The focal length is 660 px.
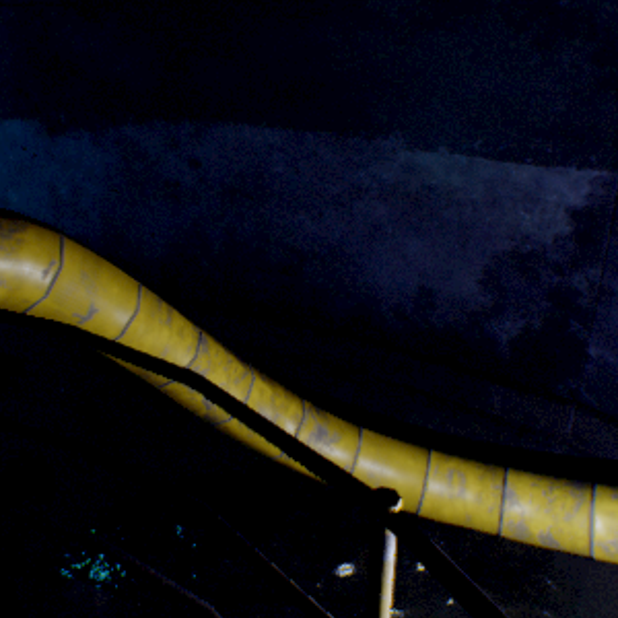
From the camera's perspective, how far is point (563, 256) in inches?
168

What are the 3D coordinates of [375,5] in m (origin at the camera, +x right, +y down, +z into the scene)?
(0.42, -1.97, 4.16)

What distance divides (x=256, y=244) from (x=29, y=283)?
2885 millimetres

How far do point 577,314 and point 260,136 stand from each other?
2557 mm

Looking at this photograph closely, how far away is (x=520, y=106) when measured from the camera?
4.03 m

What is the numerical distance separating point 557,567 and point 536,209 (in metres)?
2.13

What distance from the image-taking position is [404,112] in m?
4.44

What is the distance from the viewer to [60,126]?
214 inches

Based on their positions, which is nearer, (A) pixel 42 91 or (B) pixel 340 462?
(B) pixel 340 462

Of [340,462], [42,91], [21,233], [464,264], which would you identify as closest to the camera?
[21,233]

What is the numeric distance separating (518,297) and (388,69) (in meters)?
1.76

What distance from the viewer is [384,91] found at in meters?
4.45

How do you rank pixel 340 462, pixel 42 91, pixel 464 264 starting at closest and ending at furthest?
pixel 340 462 < pixel 464 264 < pixel 42 91

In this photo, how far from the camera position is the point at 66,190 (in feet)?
18.7

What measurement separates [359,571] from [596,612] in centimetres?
127

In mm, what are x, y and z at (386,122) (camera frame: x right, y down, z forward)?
(516, -1307, 4540)

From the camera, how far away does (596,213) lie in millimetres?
4065

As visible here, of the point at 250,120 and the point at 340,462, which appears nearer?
the point at 340,462

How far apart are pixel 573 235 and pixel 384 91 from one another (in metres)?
1.54

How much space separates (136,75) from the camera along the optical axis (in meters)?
5.07

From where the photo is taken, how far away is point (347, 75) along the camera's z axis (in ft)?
14.7

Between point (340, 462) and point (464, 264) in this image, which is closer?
point (340, 462)

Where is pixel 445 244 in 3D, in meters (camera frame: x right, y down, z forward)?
(0.94, -0.47, 4.68)
